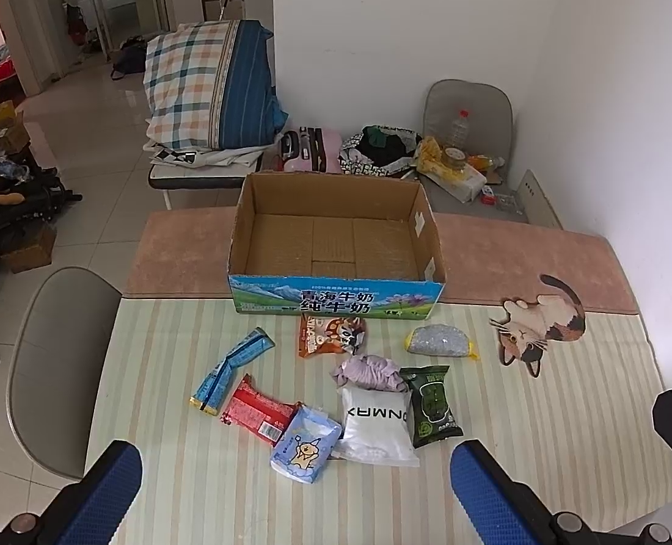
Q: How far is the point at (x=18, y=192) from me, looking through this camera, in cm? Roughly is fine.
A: 137 centimetres
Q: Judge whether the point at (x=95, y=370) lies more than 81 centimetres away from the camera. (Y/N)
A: N
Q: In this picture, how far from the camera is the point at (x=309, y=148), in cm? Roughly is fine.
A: 128 centimetres
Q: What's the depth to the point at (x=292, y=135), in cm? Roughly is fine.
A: 133 centimetres
